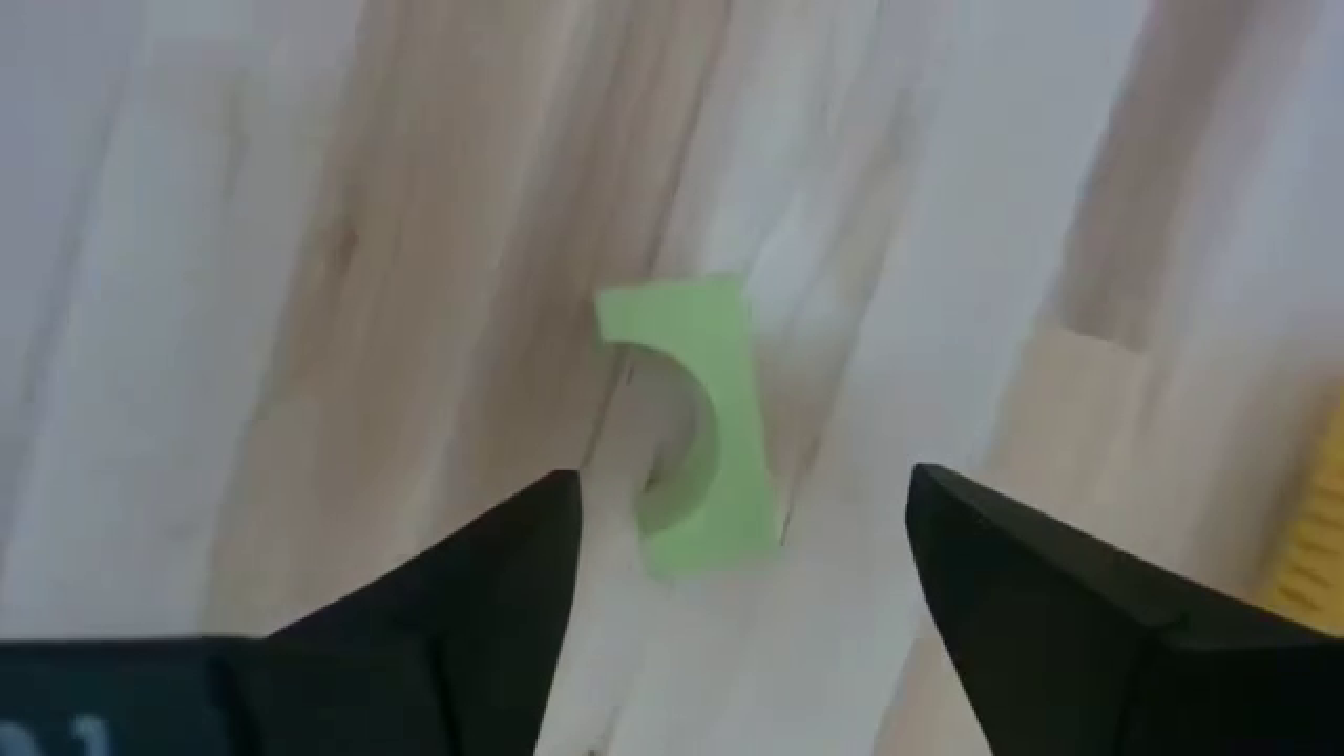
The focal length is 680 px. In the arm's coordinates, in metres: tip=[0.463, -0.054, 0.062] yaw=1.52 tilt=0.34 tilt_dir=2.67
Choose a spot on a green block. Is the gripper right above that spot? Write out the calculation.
Green block: at (706, 511)
Going straight down, the gripper lands at: (701, 453)
Error right in the image: about 0.000 m
Error up in the image: about -0.010 m
Image right, in the arm's axes = (cos(yaw), sin(yaw)) = (cos(1.52), sin(1.52)) = (0.051, 0.999)
Image up, in the arm's axes = (-sin(yaw), cos(yaw)) = (-0.999, 0.051)
Move = error right * image right + error up * image up = 0.000 * (0.051, 0.999) + (-0.010) * (-0.999, 0.051) = (0.010, -0.001) m
Target = tip + move = (0.463, -0.054) + (0.010, -0.001) = (0.473, -0.055) m
Distance to move = sqrt(0.010^2 + (-0.001)^2) = 0.010 m
Lined up (within 0.02 m)? 0.010 < 0.02, so yes
